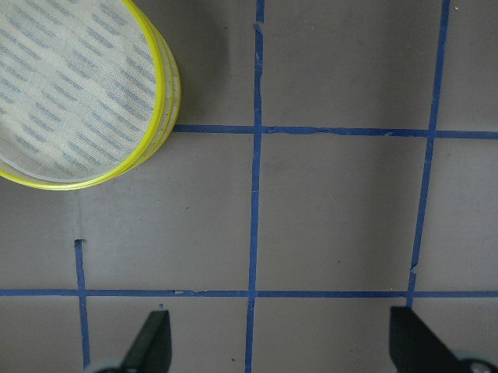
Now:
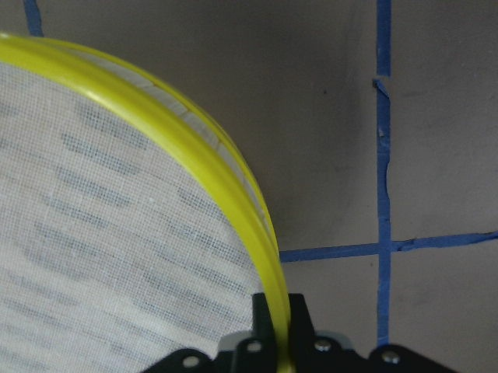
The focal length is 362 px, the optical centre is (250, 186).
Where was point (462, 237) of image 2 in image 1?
[305, 129]
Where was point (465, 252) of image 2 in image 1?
[307, 139]
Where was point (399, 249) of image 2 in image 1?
[266, 132]
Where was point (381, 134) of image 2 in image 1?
[257, 57]
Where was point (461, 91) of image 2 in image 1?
[305, 37]
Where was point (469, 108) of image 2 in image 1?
[310, 48]
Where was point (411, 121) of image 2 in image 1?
[275, 52]
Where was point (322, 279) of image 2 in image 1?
[218, 147]
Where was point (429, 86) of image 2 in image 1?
[286, 32]
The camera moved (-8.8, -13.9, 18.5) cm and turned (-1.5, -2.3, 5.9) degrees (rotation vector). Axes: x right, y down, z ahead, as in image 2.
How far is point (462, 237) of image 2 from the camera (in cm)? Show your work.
Match in image 1: (305, 129)
Lens distortion: small
Without the rotation = (305, 129) rotated by (1.5, 2.3, -5.9) degrees = (314, 113)
Disparity in x = 314 - 462 = -148 px
Pixels from centre = 314 - 250 = 64 px
Depth = (focal length × move right - pixels from centre × move ahead) / disparity = (362 × (-8.8) - 64 × 18.5) / (-148) = (-3185.6 - 1184) / (-148) = -4369.6 / (-148) = 29.5 cm
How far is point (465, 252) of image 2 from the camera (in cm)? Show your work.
Match in image 1: (307, 139)
Lens distortion: small
Without the rotation = (307, 139) rotated by (1.5, 2.3, -5.9) degrees = (317, 123)
Disparity in x = 317 - 465 = -148 px
Pixels from centre = 317 - 250 = 67 px
Depth = (focal length × move right - pixels from centre × move ahead) / disparity = (362 × (-8.8) - 67 × 18.5) / (-148) = (-3185.6 - 1239.5) / (-148) = -4425.1 / (-148) = 29.9 cm
